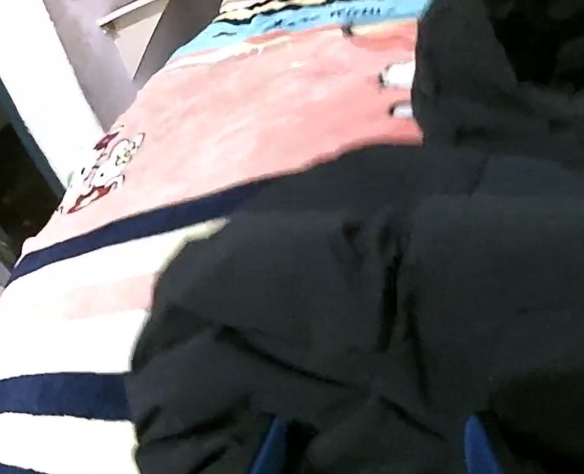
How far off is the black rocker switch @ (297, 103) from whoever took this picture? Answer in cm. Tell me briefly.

I can't see the black rocker switch here.

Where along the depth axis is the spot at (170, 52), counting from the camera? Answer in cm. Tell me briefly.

The depth of the spot at (170, 52) is 113.6 centimeters.

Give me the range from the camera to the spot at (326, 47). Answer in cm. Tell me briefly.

The spot at (326, 47) has a depth from the camera of 63.3 centimeters.

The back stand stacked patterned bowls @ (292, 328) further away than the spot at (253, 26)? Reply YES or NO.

I don't see any back stand stacked patterned bowls in this image.

